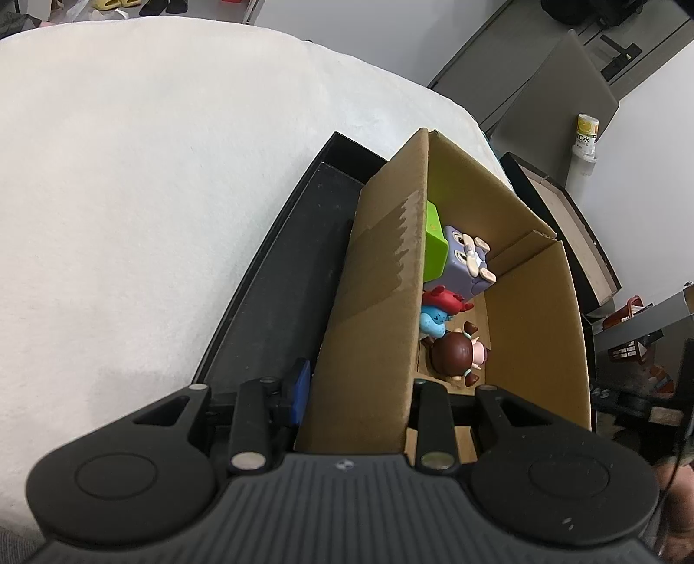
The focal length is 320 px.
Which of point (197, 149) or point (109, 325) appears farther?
point (197, 149)

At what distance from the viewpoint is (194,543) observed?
0.036 metres

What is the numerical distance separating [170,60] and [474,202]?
1.107ft

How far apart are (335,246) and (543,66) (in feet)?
2.309

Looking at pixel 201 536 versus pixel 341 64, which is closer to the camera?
pixel 201 536

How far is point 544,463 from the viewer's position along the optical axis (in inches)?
2.05

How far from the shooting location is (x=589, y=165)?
0.655m

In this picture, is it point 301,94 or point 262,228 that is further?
point 301,94

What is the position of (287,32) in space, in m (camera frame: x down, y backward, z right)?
(-1.103, -1.041, -0.242)

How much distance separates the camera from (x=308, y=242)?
0.229m

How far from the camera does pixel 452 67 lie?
1.225 meters

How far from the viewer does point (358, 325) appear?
136 millimetres

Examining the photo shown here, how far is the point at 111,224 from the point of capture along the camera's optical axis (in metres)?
0.163

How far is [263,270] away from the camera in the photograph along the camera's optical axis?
0.660 feet

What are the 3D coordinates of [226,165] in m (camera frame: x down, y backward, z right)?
(-0.096, -0.224, -0.090)

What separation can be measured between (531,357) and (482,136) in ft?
1.456

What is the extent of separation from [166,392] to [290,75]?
35.7 cm

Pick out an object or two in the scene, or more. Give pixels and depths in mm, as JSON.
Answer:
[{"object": "cardboard box", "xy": [382, 277], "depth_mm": 135}, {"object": "brown-haired doll", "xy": [456, 355], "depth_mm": 199}, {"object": "bottle", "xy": [585, 139], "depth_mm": 612}, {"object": "purple cube toy", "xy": [469, 260], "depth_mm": 228}, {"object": "green block", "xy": [433, 242], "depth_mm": 199}, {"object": "white blanket", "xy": [129, 173], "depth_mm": 182}]
